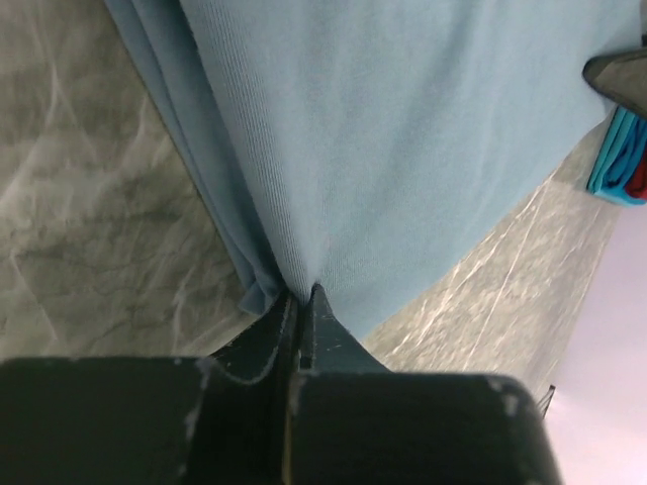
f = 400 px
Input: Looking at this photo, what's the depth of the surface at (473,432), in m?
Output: That's 0.030 meters.
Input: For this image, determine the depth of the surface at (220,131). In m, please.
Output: It's roughly 0.116 meters from the lens.
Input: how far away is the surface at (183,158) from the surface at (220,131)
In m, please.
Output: About 0.013 meters.
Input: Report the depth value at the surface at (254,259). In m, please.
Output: Somewhere near 0.138 meters.
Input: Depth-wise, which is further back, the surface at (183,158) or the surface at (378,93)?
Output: That's the surface at (378,93).
